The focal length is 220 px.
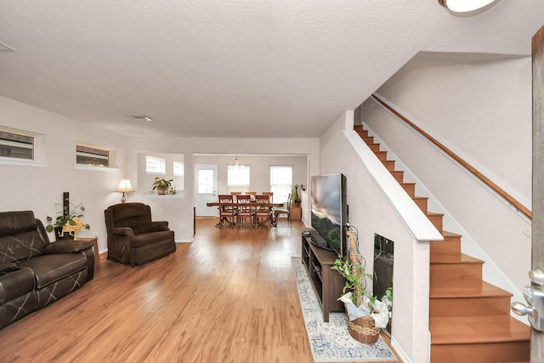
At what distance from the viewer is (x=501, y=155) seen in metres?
1.89

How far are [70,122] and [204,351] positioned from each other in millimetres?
3975

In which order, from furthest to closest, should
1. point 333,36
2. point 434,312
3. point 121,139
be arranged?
point 121,139
point 434,312
point 333,36

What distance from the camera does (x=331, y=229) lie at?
102 inches

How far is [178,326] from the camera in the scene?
209cm

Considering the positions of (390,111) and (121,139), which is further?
(121,139)

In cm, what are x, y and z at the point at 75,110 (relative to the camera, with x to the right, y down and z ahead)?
(-279, -100, 319)

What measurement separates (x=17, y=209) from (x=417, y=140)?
16.9 feet

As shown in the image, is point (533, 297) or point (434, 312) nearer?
point (533, 297)

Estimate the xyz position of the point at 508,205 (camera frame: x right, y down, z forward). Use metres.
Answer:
(1.90, 0.19, 1.80)

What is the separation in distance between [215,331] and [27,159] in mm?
3395

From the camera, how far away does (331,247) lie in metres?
2.59

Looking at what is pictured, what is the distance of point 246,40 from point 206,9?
0.34 m

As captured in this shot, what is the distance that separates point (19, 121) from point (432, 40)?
4540mm

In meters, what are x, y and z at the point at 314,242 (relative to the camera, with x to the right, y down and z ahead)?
(0.53, 0.77, 2.84)

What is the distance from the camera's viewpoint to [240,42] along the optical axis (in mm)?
1549

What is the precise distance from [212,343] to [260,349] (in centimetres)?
41

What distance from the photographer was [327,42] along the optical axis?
1536 millimetres

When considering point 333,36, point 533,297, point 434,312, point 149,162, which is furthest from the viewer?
point 149,162

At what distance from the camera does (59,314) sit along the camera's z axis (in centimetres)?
223

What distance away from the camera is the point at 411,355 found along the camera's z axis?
1551 millimetres

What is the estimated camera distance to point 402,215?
5.33 feet
